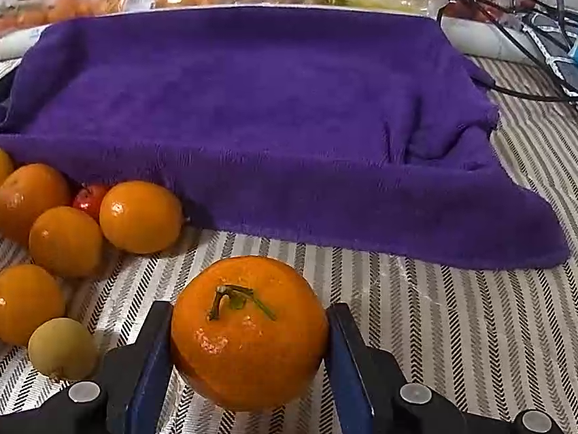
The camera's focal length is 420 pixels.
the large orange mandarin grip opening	0.039 m
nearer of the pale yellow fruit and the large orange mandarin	the large orange mandarin
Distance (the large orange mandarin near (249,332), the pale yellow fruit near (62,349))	0.079 m
